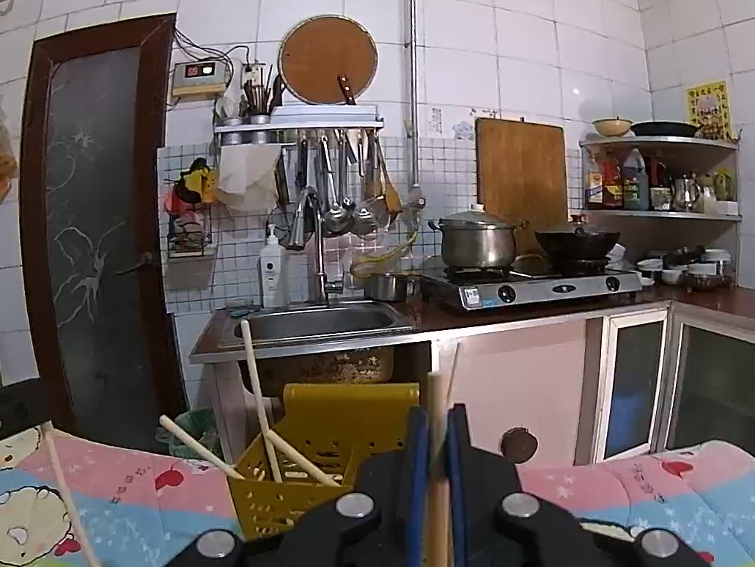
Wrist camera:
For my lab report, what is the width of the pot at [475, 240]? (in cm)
It measures about 23.0 centimeters.
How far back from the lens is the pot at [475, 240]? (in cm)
Around 138.1 centimeters.
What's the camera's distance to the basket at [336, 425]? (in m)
The basket at [336, 425] sits about 0.334 meters away.
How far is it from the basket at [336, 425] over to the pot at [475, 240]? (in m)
That's roughly 1.102 meters.
